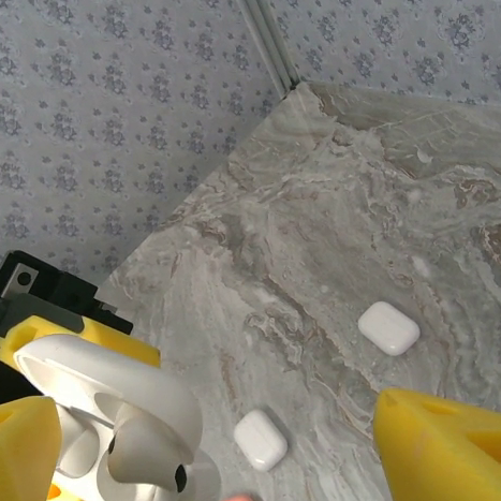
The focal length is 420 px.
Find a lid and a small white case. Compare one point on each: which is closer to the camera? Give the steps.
Lid: at (87, 377), depth ≈ 10.1 cm
Small white case: at (385, 325), depth ≈ 44.2 cm
Compare the depths: 10.1 < 44.2
Closer to the camera: lid
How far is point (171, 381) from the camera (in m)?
0.10
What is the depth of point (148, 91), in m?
0.74
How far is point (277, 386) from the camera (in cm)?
48.4
